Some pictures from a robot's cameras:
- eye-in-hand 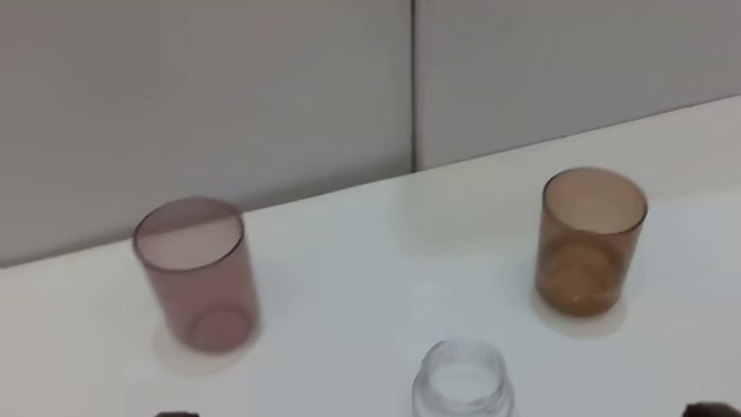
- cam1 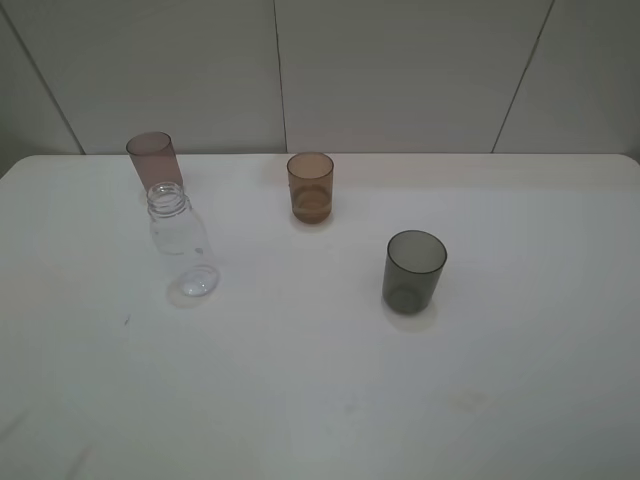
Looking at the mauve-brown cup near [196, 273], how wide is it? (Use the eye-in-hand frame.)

0.061 m

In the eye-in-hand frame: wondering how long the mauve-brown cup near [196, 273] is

0.103 m

